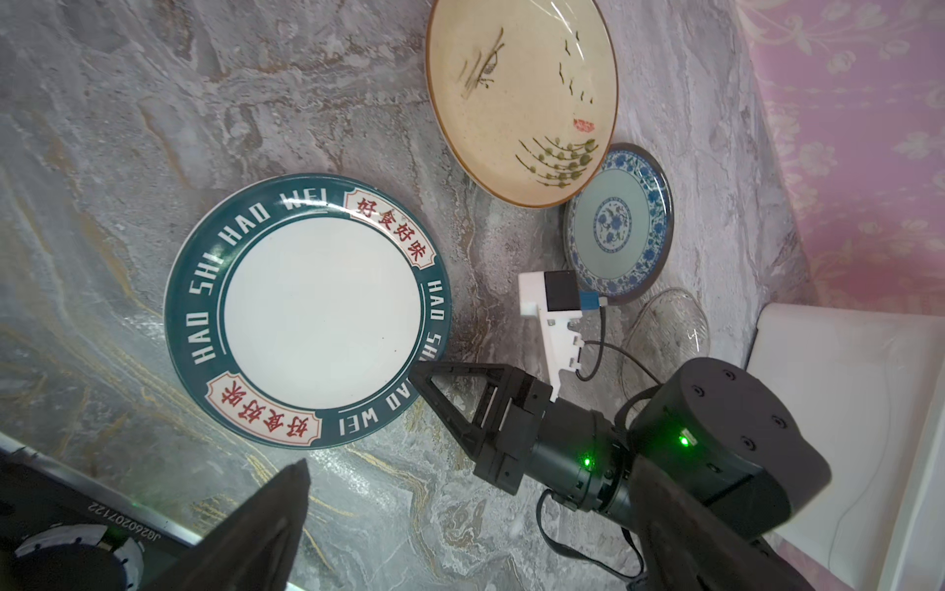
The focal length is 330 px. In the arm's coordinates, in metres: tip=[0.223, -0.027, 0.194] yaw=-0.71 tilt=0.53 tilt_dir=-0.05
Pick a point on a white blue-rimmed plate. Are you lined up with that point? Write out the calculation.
White blue-rimmed plate: pixel (310, 304)
Going straight down, the gripper lands at: (366, 326)
Gap right in the picture ≈ -0.038 m
Gap up in the picture ≈ 0.018 m
Picture right, in the arm's axes = (cos(yaw), sin(yaw)) = (cos(-0.71), sin(-0.71)) = (0.758, -0.652)
Picture up, in the arm's axes = (-sin(yaw), cos(yaw)) = (0.652, 0.758)
Move = gap right × picture right + gap up × picture up = -0.038 × (0.758, -0.652) + 0.018 × (0.652, 0.758) = (-0.017, 0.038) m
New position = tip + move = (0.223, -0.027) + (-0.017, 0.038) = (0.206, 0.011) m
Length of the move = √((-0.017)² + 0.038²) = 0.042 m
Lined up (within 0.02 m)? 0.042 ≥ 0.02, so no
